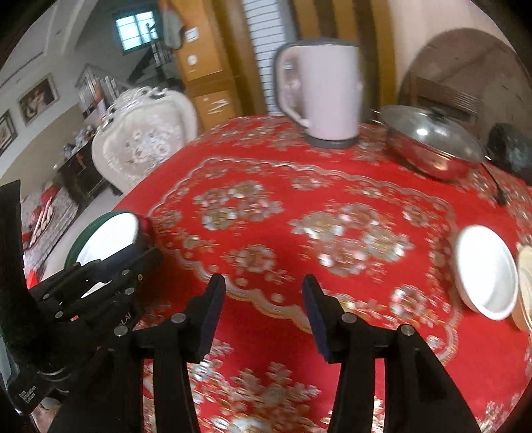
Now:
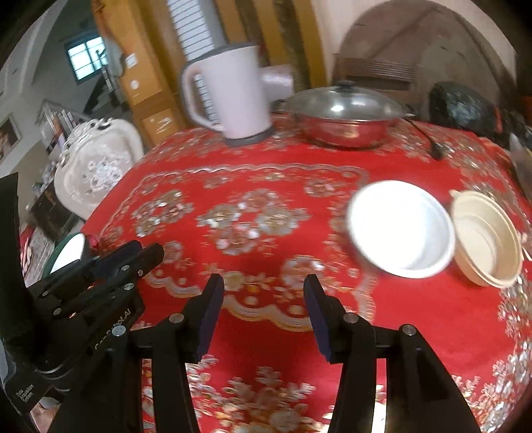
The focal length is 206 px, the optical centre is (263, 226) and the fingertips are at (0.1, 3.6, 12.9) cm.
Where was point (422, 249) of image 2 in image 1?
[491, 294]
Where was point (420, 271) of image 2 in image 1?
[494, 313]
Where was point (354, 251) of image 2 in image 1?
[448, 288]
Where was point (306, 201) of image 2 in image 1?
[407, 227]
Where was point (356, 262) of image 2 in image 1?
[449, 298]
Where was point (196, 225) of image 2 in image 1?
[290, 231]
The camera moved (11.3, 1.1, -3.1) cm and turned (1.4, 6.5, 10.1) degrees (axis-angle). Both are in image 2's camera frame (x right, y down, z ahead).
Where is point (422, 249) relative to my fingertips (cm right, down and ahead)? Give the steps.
In image 1: (491, 294)
Lens distortion: too large to triangulate
Estimated depth: about 19.2 cm
Right of the camera: about 19.1 cm
Down from the camera: about 2.8 cm
From the fingertips = (right, down, depth) - fingertips = (19.1, 2.8, 19.2) - (0.1, 3.6, 12.9) = (19.0, -0.8, 6.3) cm
Would the fingertips close on that exact spot? no
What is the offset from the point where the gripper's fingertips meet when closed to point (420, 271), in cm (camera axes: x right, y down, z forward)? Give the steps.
In image 1: (494, 313)
Lens distortion: too large to triangulate
Estimated depth: about 14.6 cm
Right of the camera: about 14.5 cm
Down from the camera: about 4.1 cm
From the fingertips = (right, down, depth) - fingertips = (14.5, 4.1, 14.6) - (0.1, 3.6, 12.9) = (14.4, 0.5, 1.7) cm
Would the fingertips close on that exact spot? no
